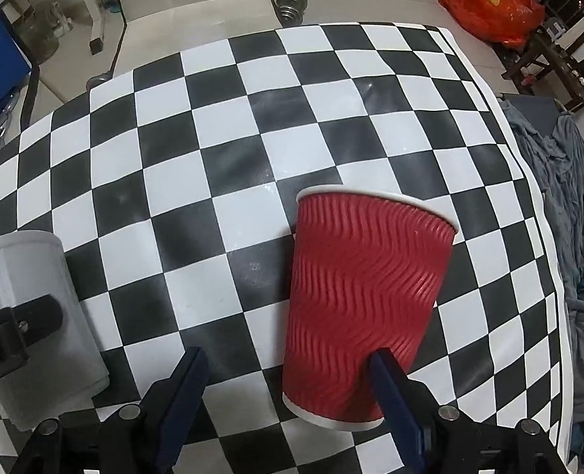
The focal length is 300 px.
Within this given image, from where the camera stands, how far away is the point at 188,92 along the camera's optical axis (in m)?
0.214

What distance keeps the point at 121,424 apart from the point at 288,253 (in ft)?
0.485

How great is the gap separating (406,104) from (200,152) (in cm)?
17.6

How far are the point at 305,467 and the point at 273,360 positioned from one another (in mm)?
87

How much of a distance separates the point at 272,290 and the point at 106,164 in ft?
0.519

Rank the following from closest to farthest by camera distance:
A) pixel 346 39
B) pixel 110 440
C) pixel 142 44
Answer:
pixel 110 440 → pixel 346 39 → pixel 142 44

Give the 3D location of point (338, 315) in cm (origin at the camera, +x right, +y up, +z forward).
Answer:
(2.1, -3.4, 13.0)

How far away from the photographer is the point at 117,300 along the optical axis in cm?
17.7

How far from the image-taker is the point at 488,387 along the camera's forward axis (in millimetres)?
191

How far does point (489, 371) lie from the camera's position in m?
0.194

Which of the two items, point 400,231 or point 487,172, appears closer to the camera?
point 400,231

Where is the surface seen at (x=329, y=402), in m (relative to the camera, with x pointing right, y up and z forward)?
(0.018, -0.077, 0.126)

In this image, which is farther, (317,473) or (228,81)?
(228,81)

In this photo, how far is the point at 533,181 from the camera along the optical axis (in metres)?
0.238

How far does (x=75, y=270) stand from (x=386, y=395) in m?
0.213

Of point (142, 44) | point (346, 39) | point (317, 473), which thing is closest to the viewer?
point (317, 473)

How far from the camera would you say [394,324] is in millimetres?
127

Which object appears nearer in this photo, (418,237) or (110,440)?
(110,440)

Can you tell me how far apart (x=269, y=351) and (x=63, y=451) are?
14.3 centimetres

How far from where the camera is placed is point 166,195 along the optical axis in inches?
7.68

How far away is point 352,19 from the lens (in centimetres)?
121.6

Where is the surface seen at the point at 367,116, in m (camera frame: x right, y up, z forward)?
(0.060, 0.098, 0.225)

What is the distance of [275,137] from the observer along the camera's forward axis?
212mm
